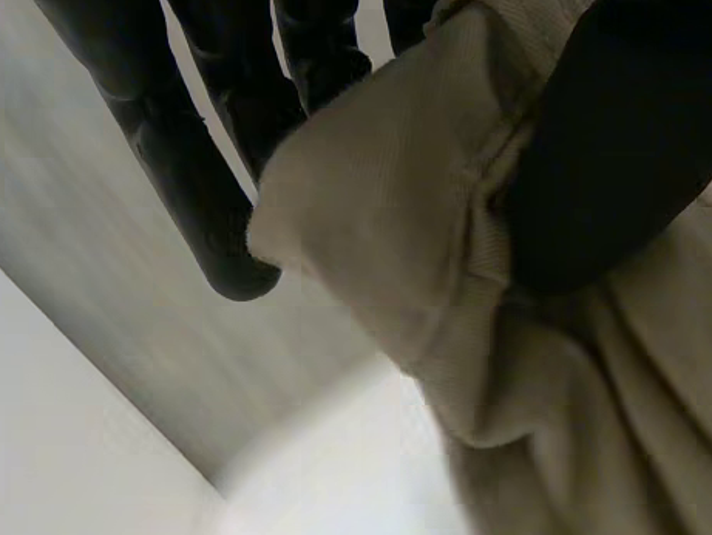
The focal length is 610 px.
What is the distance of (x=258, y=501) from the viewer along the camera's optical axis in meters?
0.572

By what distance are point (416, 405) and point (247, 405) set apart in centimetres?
17.6

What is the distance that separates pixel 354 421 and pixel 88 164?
0.339 metres

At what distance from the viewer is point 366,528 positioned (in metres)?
0.421

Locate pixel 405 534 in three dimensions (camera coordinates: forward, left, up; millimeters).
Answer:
(388, -32, -174)

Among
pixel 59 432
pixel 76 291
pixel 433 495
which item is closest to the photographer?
pixel 433 495

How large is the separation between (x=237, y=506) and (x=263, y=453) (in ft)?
0.188

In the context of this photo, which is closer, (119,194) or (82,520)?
(82,520)

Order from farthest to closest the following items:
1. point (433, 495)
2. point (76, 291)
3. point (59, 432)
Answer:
point (76, 291) > point (59, 432) > point (433, 495)

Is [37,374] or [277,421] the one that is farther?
[277,421]

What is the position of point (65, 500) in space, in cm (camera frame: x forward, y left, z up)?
(45.4, 21.3, -17.1)

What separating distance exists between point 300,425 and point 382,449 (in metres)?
0.137

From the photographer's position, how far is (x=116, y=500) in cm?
49.8

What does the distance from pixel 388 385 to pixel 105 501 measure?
26.7 cm

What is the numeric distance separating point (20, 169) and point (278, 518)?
377 millimetres

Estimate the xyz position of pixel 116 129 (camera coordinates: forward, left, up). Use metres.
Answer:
(0.546, 0.207, 0.120)

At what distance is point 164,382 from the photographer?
602mm

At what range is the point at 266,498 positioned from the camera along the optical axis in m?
0.564

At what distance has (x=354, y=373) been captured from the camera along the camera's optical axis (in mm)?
607

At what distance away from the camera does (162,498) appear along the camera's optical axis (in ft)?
1.805

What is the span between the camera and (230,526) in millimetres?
558

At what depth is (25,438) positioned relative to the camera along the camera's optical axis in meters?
0.468
